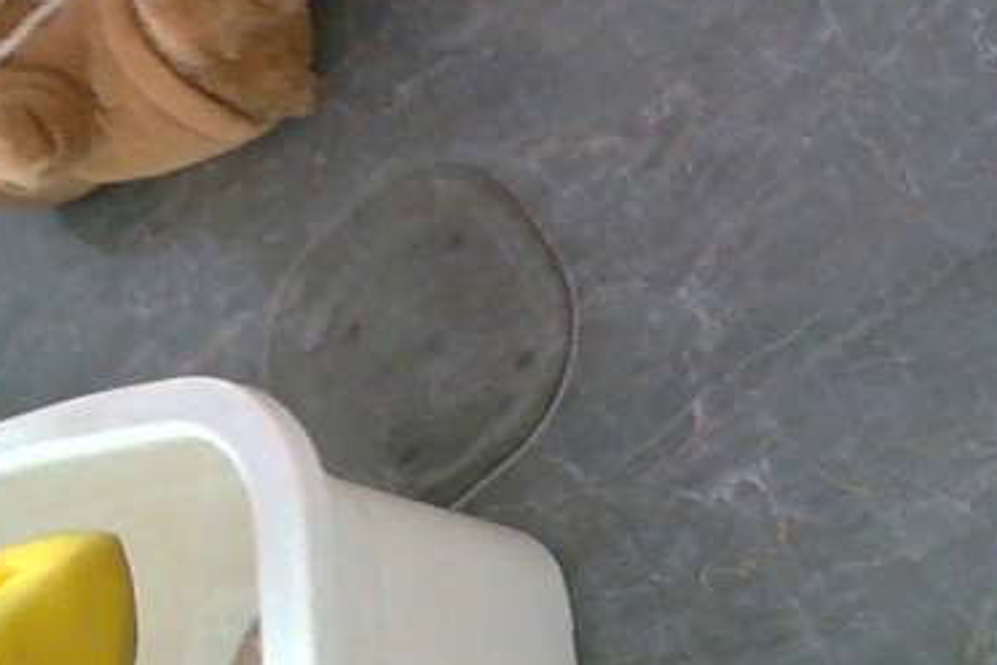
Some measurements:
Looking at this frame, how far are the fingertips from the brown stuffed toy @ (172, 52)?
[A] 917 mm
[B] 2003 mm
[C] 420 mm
C
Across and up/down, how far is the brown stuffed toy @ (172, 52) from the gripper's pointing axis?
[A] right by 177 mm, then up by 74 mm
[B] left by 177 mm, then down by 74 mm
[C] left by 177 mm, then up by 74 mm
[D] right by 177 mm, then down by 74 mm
B
